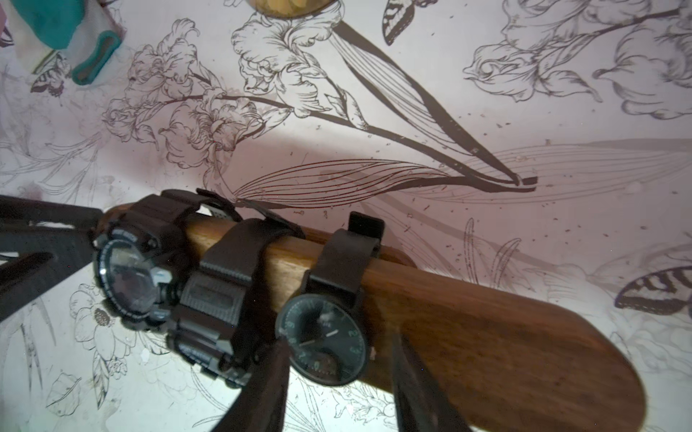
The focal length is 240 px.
Operator: In this image, is the stand @ [487, 336] less than 10 cm from the tips of the fingers? Answer in JSON.
Robot: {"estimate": true}
Operator: By how much, and which way, is the round-dial watch @ [324, 342] off to the side of the gripper? Answer in cm. Answer in JSON. Use signs: + is left.
Robot: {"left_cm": 0.7}
Operator: Vertical misalignment, gripper frame, to the round-dial watch @ [324, 342]: how much and which way? Answer in cm. Answer in JSON. Use signs: + is up.
Robot: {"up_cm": 0.1}
